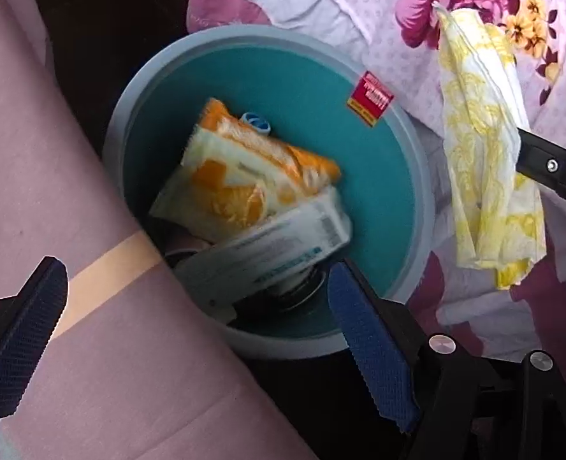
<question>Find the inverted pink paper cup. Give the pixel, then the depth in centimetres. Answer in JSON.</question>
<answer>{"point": null, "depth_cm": null}</answer>
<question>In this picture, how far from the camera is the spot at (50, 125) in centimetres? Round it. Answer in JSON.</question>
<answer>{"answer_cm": 14}</answer>
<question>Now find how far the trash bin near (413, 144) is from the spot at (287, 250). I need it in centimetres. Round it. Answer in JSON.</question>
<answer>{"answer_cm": 13}</answer>
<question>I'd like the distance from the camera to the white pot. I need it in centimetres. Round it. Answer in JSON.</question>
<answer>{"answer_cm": null}</answer>
